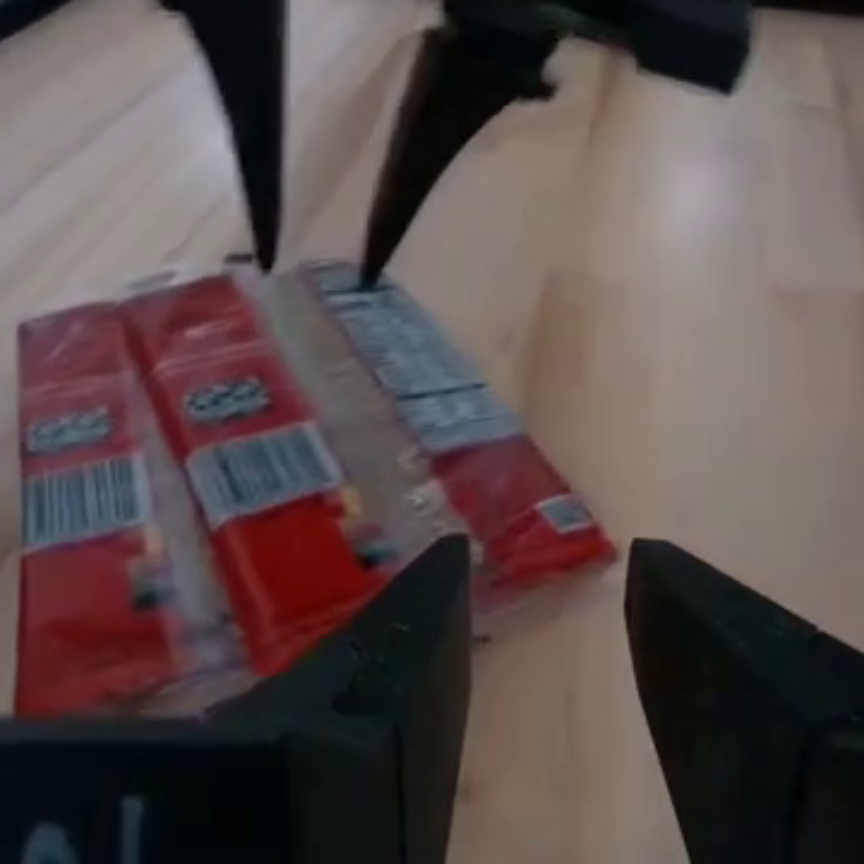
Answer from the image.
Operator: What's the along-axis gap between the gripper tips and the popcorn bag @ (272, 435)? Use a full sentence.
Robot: The fingertips would come level with the popcorn bag @ (272, 435) after a forward move of 122 millimetres.
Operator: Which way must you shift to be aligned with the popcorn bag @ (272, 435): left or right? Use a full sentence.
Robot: Aligning the TCP with the popcorn bag @ (272, 435) requires a shift to the left.
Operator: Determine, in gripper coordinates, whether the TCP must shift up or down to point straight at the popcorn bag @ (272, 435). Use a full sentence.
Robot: To aim directly at the popcorn bag @ (272, 435), the end effector must shift, in its own frame, down.
